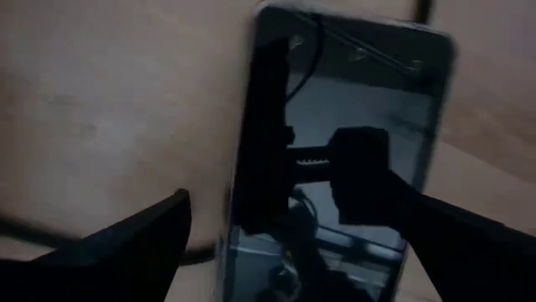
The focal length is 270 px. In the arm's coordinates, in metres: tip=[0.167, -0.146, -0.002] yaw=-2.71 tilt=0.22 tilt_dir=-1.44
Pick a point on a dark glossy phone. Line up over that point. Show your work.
Dark glossy phone: at (336, 143)
Where the gripper would land: (295, 198)
Error right in the picture ≈ 0.015 m
Error up in the picture ≈ 0.023 m
Picture right, in the arm's axes = (cos(yaw), sin(yaw)) = (cos(-2.71), sin(-2.71)) = (-0.908, -0.418)
Picture up, in the arm's axes = (-sin(yaw), cos(yaw)) = (0.418, -0.908)
Move = error right * picture right + error up * picture up = 0.015 * (-0.908, -0.418) + 0.023 * (0.418, -0.908) = (-0.004, -0.027) m
New position = tip + move = (0.167, -0.146) + (-0.004, -0.027) = (0.163, -0.173) m
Length of the move = sqrt((-0.004)^2 + (-0.027)^2) = 0.027 m
Lined up already (within 0.02 m)? 0.027 >= 0.02, so no
